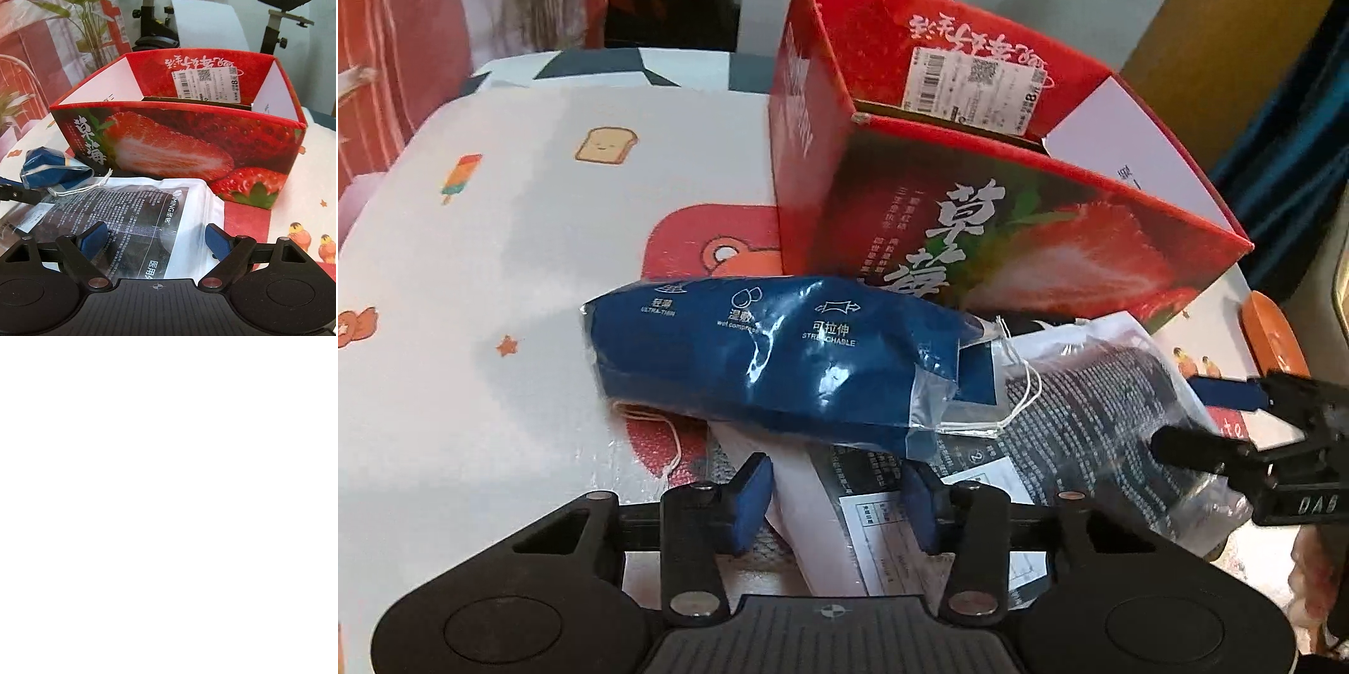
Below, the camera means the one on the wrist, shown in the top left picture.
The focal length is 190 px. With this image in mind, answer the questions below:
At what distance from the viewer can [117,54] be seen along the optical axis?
2.394ft

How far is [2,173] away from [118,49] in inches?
27.06

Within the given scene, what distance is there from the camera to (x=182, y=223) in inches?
5.31

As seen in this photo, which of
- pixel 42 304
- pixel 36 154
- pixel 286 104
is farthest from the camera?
pixel 36 154

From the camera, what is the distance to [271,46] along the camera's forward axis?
2.049 ft

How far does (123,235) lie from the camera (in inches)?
5.24

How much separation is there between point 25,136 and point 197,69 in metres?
0.51

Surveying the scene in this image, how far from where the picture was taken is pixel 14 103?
1.335ft

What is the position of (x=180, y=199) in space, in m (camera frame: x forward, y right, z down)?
(0.150, 0.009, 0.025)

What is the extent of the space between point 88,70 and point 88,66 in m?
0.02

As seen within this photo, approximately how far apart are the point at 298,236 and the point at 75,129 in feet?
1.05

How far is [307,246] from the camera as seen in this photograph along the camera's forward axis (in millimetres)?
172

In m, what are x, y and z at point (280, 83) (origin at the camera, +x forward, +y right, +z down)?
(0.210, 0.153, -0.116)

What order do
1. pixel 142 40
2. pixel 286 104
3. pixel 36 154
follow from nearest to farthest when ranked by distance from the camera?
pixel 286 104, pixel 36 154, pixel 142 40

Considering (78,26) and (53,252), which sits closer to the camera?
(53,252)

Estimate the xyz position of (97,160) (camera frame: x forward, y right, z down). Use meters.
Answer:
(0.280, -0.107, -0.013)

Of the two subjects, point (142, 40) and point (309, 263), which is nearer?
point (309, 263)

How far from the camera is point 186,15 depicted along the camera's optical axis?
0.68m

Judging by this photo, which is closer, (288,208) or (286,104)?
(286,104)

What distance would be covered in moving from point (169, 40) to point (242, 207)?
2.910ft

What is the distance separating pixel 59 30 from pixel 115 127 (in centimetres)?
57.5

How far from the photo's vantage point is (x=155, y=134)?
19.5cm

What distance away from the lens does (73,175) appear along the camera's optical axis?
0.22 metres
